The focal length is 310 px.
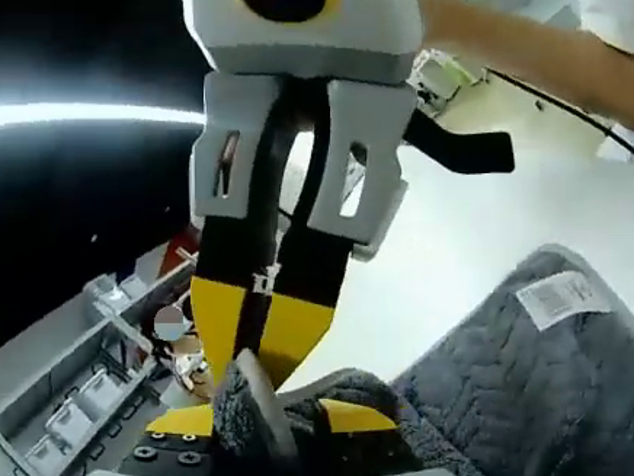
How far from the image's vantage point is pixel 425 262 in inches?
13.70

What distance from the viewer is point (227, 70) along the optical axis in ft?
0.336

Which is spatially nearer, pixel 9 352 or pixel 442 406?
pixel 442 406

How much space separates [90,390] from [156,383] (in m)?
1.030

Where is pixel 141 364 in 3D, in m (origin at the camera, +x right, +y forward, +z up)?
(-1.693, 2.468, -1.230)

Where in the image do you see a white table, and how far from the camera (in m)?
[479,226], 0.280 m

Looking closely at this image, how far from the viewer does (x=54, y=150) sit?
161.2cm

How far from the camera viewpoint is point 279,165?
0.399ft

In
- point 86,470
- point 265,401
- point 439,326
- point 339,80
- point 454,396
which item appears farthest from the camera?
point 86,470

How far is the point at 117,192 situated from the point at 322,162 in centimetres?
333.6

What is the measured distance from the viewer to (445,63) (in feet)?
12.188

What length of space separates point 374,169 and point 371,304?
33.9 centimetres

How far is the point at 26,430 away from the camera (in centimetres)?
116.5

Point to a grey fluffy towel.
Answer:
(551, 401)

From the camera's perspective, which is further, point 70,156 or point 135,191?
point 135,191

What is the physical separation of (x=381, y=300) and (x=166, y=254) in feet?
14.732

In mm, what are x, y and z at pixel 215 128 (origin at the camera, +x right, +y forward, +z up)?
(-37, 108, 42)

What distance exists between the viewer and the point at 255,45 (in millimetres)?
86

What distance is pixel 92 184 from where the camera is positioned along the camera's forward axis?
225.7cm
